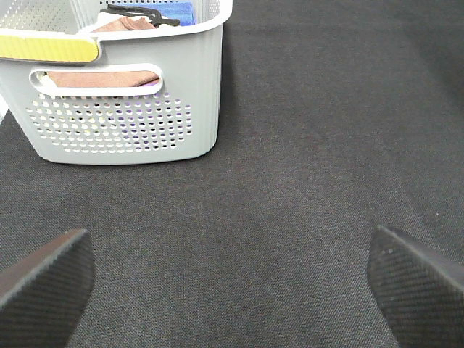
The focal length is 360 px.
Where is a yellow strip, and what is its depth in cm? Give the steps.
Location: (47, 47)
Opposite edges: (49, 37), (49, 61)
Apparent size = 61 - 37 = 24 px
Real size ≈ 1.9 cm
Distance from the camera = focal length · real size / apparent size = 360 · 1.9 / 24 = 28.5 cm
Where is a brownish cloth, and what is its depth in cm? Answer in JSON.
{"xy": [98, 76], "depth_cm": 34.3}
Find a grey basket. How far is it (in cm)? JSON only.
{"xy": [124, 109], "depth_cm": 35.7}
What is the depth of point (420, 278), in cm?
9.2
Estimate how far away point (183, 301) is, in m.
0.339
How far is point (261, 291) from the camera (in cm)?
34.6
